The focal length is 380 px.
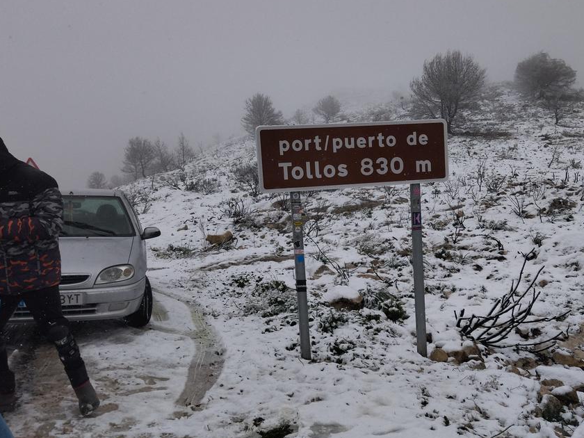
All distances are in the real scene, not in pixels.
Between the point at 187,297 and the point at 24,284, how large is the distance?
339 centimetres

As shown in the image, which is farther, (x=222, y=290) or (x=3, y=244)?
(x=222, y=290)

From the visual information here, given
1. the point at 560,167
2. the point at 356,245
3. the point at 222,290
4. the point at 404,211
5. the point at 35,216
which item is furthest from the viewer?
the point at 560,167

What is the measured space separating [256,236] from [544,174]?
28.8 feet

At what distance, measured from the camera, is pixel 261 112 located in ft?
108

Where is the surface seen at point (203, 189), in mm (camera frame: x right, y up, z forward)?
(-3548, 1208, 15957)

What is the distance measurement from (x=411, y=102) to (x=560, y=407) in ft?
94.6

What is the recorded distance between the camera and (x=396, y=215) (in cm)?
925

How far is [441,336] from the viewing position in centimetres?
392

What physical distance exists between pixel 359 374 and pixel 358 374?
1 cm

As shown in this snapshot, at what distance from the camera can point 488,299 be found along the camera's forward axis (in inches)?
193

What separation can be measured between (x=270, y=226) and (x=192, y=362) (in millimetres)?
6392

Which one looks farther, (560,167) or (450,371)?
(560,167)

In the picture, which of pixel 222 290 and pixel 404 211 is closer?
pixel 222 290

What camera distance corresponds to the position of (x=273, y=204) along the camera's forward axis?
1143 centimetres

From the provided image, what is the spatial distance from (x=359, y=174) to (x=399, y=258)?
11.2 ft

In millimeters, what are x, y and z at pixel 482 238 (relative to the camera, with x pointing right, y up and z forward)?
(3592, -371, 6951)

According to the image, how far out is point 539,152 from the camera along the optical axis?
15.3m

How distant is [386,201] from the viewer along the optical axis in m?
10.5

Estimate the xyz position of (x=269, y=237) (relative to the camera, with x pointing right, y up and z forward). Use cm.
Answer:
(-51, -44, 927)

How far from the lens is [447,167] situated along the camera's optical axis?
3463mm

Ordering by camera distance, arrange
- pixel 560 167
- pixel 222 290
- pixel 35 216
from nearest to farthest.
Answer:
pixel 35 216 < pixel 222 290 < pixel 560 167

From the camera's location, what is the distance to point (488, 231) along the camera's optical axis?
7.32 meters
